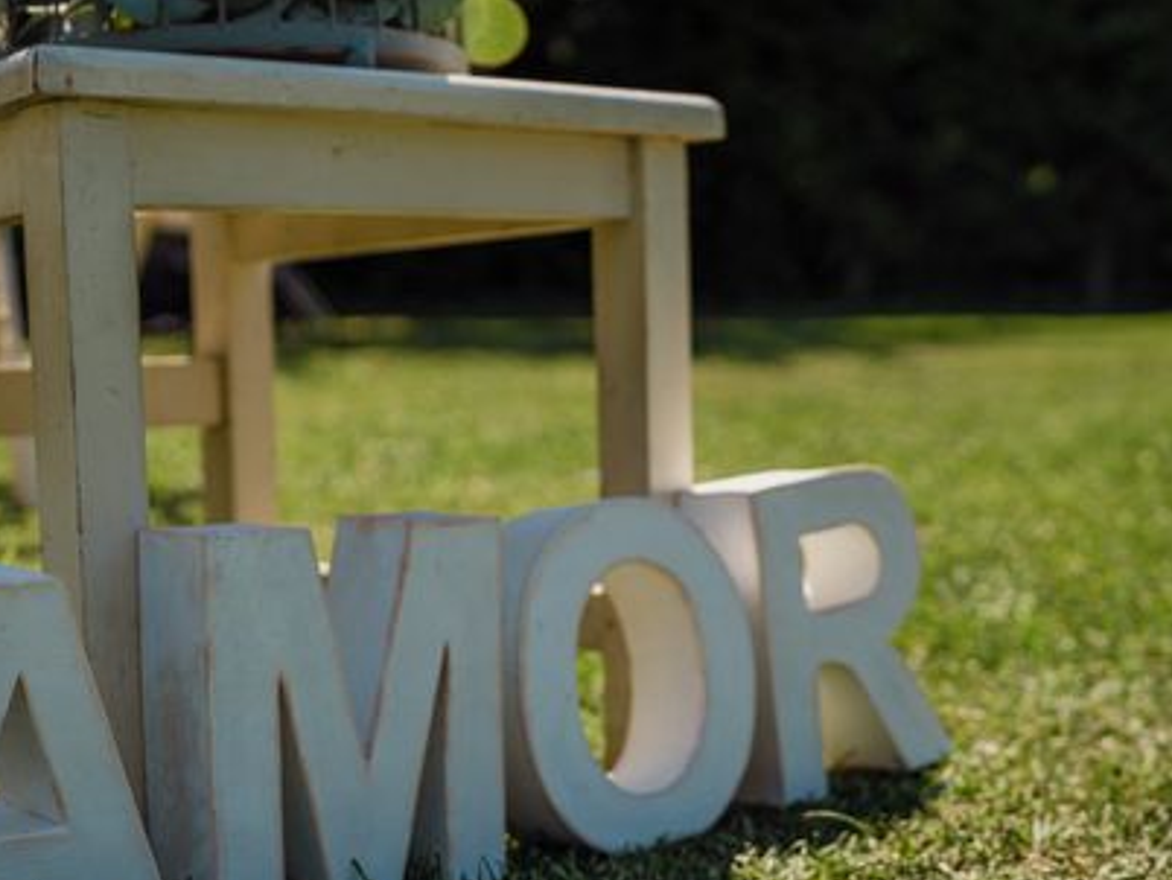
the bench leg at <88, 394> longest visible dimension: 1.3ft
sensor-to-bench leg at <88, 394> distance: 5.9ft
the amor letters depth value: 6.0ft
